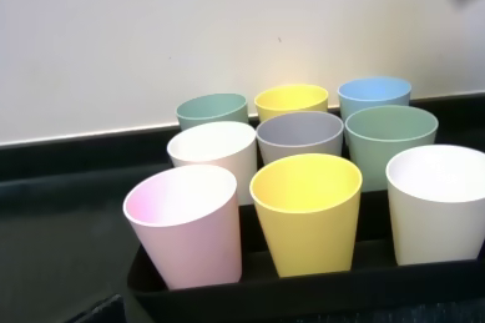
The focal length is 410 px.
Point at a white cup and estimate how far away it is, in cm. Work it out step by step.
Position in the image: (448, 178)
Edge pixels: (443, 145), (453, 259)
Apparent size = √((453 - 443)² + (259 - 145)²) = 114 px
Actual size ≈ 8.2 cm
Distance = focal length · actual size / apparent size = 410 · 8.2 / 114 = 29.5 cm
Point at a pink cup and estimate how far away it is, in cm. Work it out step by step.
Position in the image: (182, 205)
Edge pixels: (176, 169), (190, 285)
Apparent size = √((190 - 176)² + (285 - 169)²) = 117 px
Actual size ≈ 8.5 cm
Distance = focal length · actual size / apparent size = 410 · 8.5 / 117 = 29.8 cm
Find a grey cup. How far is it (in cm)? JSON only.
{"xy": [303, 131], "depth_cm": 37.6}
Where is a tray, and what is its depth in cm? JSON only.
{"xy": [378, 284], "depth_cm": 26.7}
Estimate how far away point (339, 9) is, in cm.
43.1
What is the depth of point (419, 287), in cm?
27.0
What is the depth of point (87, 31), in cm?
43.3
